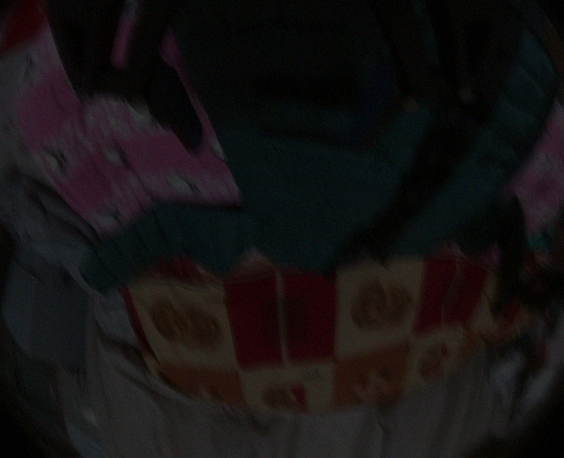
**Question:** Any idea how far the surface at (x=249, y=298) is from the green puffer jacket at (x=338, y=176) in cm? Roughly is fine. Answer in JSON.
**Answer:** {"value_cm": 38}

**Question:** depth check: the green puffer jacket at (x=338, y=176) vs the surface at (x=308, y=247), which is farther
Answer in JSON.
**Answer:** {"value": "surface at (x=308, y=247)"}

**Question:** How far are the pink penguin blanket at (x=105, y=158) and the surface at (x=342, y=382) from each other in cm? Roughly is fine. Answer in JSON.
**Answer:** {"value_cm": 76}

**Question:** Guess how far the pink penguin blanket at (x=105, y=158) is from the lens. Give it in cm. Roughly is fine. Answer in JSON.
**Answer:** {"value_cm": 22}

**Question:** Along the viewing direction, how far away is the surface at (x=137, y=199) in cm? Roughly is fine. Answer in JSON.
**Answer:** {"value_cm": 31}

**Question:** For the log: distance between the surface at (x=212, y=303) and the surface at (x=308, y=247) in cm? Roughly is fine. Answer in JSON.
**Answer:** {"value_cm": 27}

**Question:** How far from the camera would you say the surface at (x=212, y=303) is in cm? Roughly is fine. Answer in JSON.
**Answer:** {"value_cm": 50}

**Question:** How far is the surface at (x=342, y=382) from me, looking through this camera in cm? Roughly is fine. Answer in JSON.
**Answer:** {"value_cm": 51}

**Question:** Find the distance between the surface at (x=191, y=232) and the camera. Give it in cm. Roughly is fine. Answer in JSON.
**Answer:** {"value_cm": 36}

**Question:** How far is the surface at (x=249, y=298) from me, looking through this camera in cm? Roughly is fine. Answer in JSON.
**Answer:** {"value_cm": 50}

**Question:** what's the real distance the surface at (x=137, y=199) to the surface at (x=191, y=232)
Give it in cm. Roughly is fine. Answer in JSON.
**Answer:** {"value_cm": 11}

